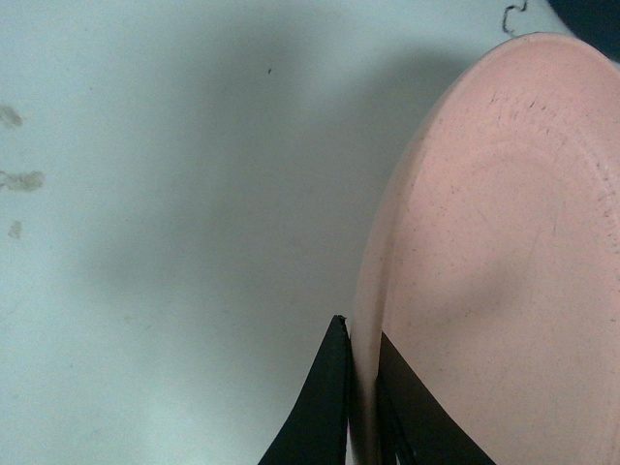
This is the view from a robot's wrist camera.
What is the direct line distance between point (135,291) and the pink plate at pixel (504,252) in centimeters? 15.0 centimetres
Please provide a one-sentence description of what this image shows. A scuffed, pale pink plate is held on its edge between two dark gripper fingers above a pale, lightly stained surface.
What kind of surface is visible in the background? A pale, lightly stained flat surface
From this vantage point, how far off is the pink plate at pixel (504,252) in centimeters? 15.1 centimetres
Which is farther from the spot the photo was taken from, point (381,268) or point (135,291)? Point (135,291)
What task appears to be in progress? Gripping and moving a dish
